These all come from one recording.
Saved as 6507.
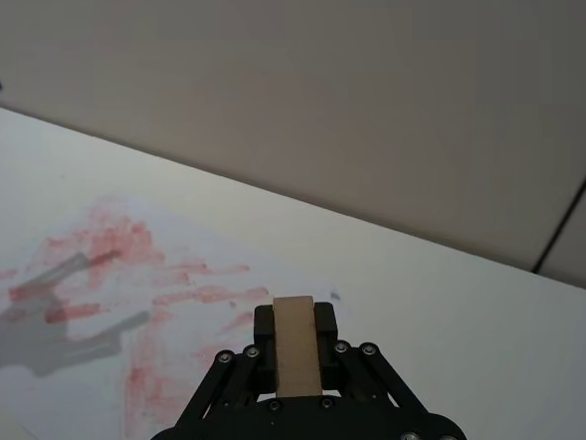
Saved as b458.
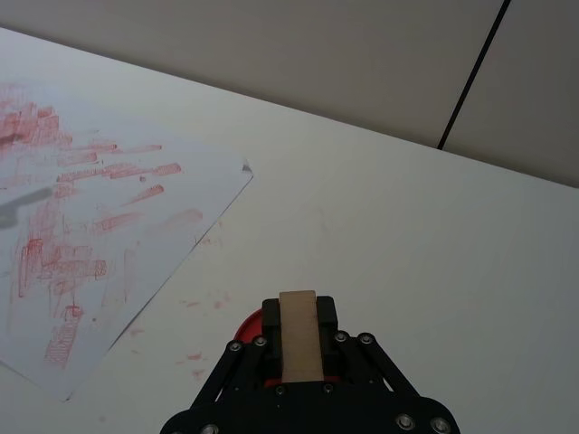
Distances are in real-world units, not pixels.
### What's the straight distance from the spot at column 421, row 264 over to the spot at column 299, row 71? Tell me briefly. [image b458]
The distance is about 8.9 inches.

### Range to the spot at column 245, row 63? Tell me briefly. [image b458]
Approximately 14.6 inches.

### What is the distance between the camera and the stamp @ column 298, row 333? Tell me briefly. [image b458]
About 5.9 inches from the camera.

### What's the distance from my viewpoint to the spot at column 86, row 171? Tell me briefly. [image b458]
Its depth is about 11.1 inches.

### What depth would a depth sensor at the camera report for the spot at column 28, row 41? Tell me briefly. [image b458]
Roughly 16.0 inches.

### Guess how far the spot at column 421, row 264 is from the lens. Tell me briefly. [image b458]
Approximately 10.1 inches.

